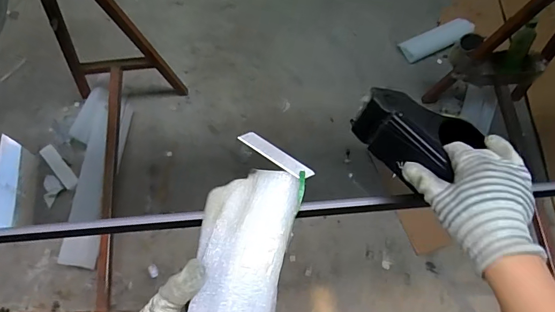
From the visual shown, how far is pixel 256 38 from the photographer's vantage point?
5.670 ft

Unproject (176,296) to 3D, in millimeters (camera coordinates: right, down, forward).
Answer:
(-74, 102, 292)

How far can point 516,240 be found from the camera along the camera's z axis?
33.5cm

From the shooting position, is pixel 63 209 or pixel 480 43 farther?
pixel 63 209

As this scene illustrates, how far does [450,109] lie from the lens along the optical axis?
1469mm

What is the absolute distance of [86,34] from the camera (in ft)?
5.226

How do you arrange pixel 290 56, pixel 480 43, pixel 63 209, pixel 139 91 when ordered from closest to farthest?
pixel 480 43
pixel 63 209
pixel 139 91
pixel 290 56

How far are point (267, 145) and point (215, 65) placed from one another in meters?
1.160

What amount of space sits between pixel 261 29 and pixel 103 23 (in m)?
0.645

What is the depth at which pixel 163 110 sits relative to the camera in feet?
5.019

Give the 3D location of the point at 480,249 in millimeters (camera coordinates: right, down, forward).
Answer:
(174, 80, 342)

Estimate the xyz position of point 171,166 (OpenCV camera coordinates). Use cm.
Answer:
(-39.8, 3.9, 149.9)

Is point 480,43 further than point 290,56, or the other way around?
point 290,56

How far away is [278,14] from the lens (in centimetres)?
175.8

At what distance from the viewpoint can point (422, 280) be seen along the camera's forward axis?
128.6cm

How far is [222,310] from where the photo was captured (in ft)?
0.876

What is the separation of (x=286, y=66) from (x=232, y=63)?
23.1cm

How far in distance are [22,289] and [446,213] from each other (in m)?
1.388

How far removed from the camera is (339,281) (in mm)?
1301

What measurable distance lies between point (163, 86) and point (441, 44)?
43.12 inches

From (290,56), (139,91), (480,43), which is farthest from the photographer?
(290,56)

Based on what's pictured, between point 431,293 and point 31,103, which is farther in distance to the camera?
point 31,103

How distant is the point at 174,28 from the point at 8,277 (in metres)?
1.116
